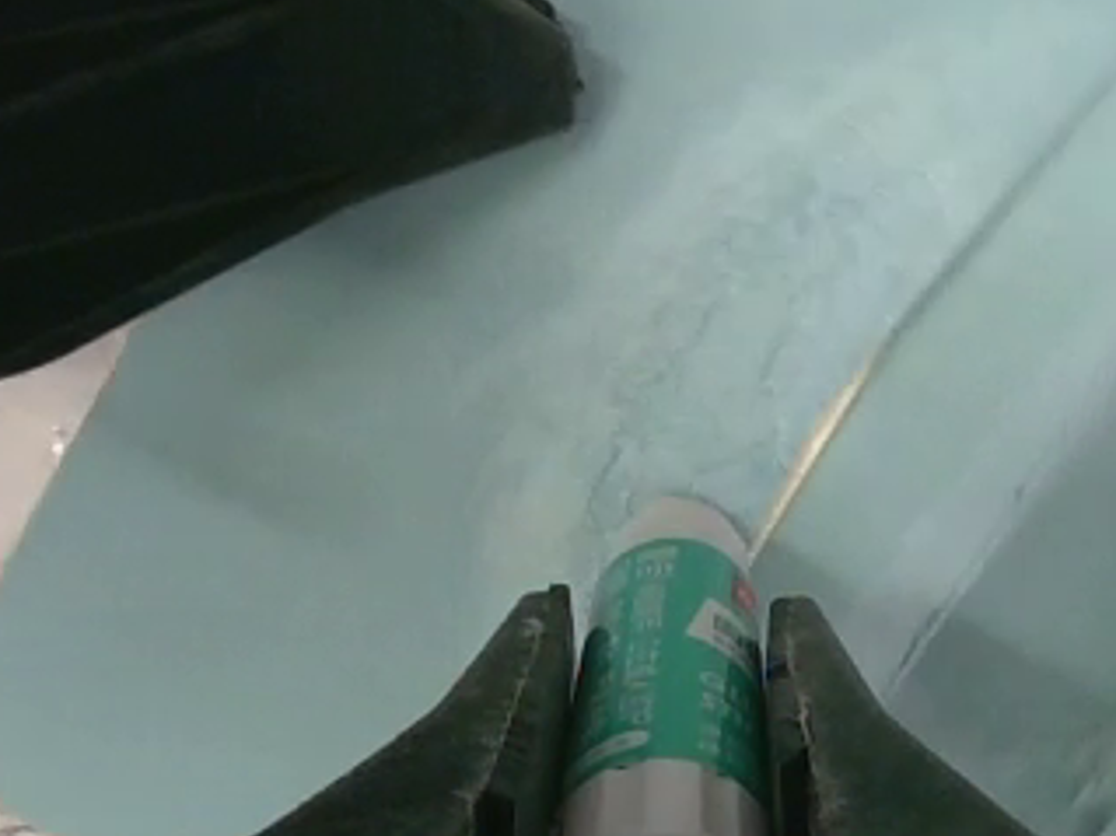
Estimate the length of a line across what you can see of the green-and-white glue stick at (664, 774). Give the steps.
Real size ~ 1.6 cm
Edges: (568, 774), (764, 774)
Apparent size = 764 - 568 = 196 px
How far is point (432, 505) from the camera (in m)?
0.183
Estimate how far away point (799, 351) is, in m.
0.177
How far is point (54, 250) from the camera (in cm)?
13.3
